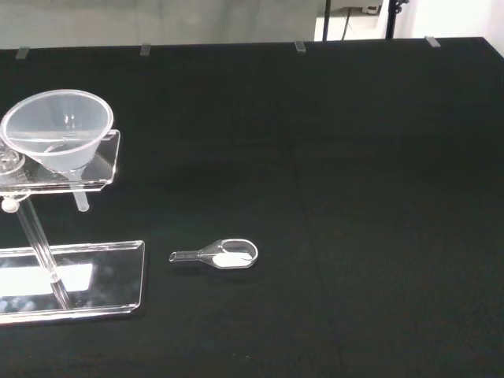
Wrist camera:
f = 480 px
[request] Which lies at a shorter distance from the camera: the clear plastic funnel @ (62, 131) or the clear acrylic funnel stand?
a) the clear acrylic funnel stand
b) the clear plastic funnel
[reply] b
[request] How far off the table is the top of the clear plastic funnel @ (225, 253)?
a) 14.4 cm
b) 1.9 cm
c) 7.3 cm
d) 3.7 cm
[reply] b
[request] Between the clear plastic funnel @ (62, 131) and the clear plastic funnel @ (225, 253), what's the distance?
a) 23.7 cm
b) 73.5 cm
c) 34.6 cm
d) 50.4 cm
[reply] a
